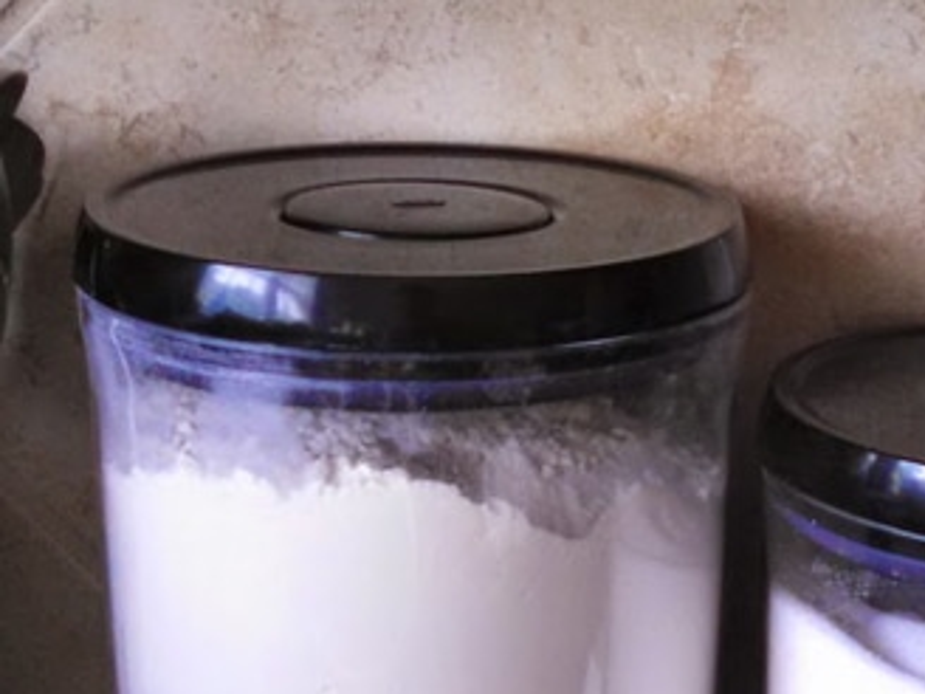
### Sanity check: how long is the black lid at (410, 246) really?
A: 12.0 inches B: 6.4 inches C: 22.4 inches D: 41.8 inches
B

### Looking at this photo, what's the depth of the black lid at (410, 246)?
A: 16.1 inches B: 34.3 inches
B

